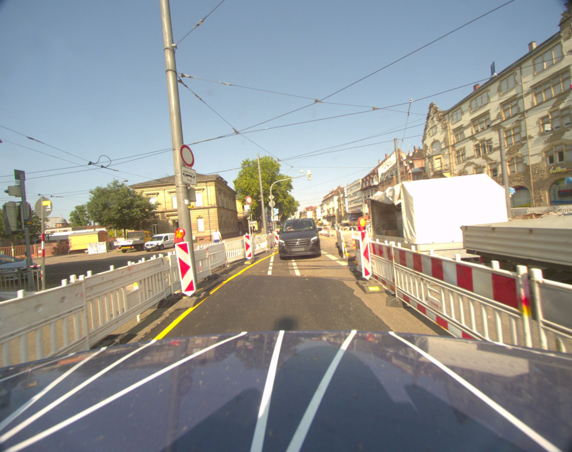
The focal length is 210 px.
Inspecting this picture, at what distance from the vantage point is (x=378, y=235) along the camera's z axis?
8747 millimetres

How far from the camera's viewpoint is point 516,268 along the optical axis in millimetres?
2891

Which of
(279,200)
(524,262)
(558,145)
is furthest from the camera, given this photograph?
(279,200)

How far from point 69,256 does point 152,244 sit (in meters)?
13.0

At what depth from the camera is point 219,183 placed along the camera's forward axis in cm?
3533

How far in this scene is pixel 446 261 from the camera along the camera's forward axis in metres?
5.22

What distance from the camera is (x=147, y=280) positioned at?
14.0 feet

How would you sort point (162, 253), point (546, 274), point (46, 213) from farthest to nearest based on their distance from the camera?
point (162, 253) > point (46, 213) > point (546, 274)

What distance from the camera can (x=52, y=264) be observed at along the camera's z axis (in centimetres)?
1965

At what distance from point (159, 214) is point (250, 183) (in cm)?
1752

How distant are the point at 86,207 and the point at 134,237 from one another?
250 inches

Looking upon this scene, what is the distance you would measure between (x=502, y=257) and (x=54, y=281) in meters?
16.2

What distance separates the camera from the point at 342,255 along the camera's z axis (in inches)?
344

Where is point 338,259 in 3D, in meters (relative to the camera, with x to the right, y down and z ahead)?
(2.31, 1.46, 9.39)

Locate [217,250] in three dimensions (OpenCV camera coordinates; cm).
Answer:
(-281, 101, 868)

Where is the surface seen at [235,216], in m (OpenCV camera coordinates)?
(-10.94, -2.04, 45.59)

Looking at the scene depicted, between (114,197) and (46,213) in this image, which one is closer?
(46,213)

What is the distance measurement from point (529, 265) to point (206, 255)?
7191 mm

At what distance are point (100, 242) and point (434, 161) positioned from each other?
55.0m

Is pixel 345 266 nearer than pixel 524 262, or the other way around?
pixel 524 262

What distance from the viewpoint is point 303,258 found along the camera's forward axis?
33.8 ft

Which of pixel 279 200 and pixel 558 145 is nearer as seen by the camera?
pixel 558 145

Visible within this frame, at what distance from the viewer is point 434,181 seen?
1590 inches
